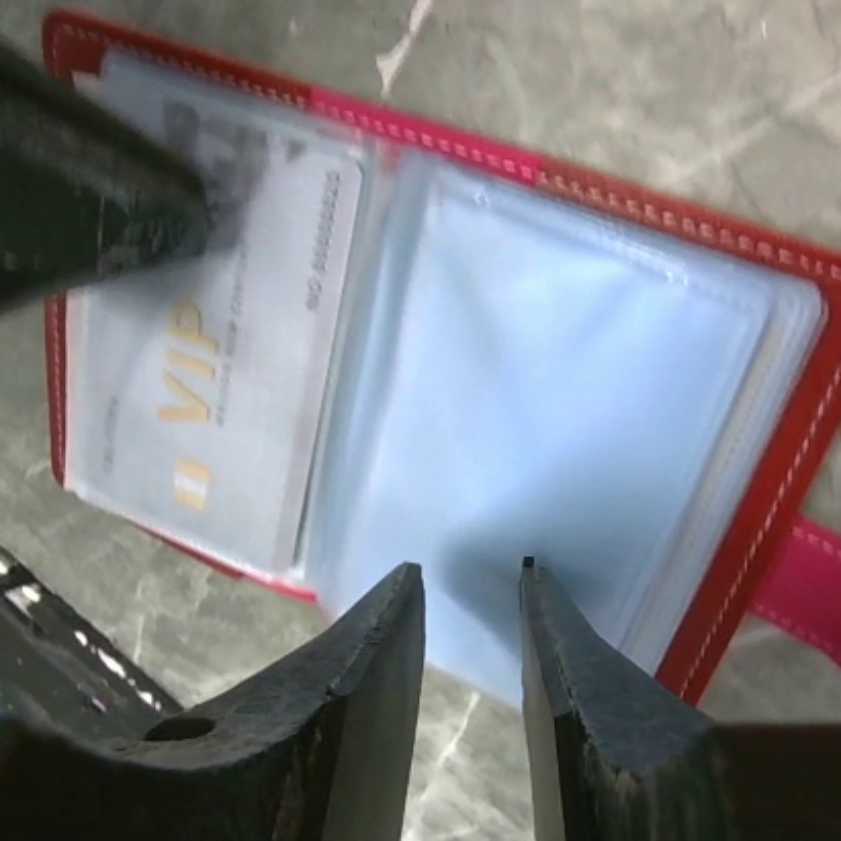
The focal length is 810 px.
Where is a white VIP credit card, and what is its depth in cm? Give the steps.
Location: (201, 359)
Endpoints: (156, 529), (236, 94)
Apparent size = √((236 - 156)² + (529 - 94)²) = 442 px
True size ≈ 9.4 cm
Depth = focal length × true size / apparent size = 810 × 9.4 / 442 = 17.2 cm
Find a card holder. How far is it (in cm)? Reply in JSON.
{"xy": [459, 352], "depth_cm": 13.7}
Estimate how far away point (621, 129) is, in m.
0.123
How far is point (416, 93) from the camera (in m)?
0.132
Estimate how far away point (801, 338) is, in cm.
12.3
